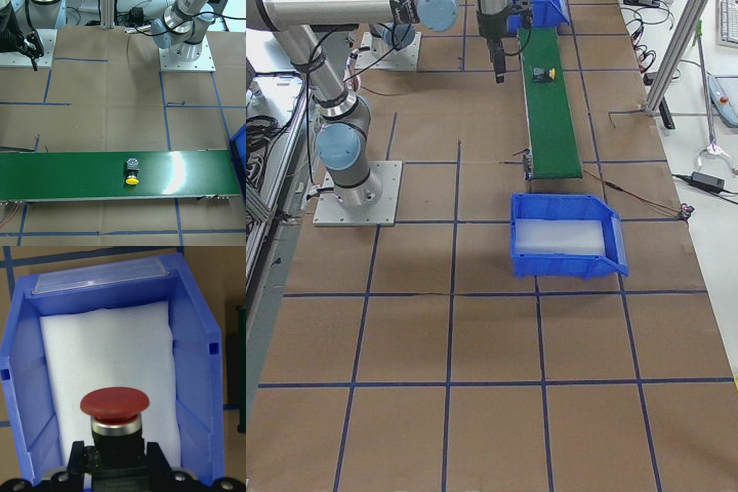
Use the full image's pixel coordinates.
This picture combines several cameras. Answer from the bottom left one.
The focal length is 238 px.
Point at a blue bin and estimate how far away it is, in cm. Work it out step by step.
Location: (19, 374)
Endpoints: (0, 375), (222, 368)
Size in pixels = √((222 − 0)² + (375 − 368)²) = 222 px
True size ≈ 20.3 cm
Distance = focal length × true size ÷ size in pixels = 238 × 20.3 ÷ 222 = 21.8 cm
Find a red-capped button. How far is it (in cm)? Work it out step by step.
Location: (114, 402)
Endpoints: (80, 405), (148, 405)
Size in pixels = 148 − 80 = 68 px
True size ≈ 4.1 cm
Distance = focal length × true size ÷ size in pixels = 238 × 4.1 ÷ 68 = 14.3 cm
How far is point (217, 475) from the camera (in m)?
0.229
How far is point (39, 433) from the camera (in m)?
0.275
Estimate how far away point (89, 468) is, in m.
0.131
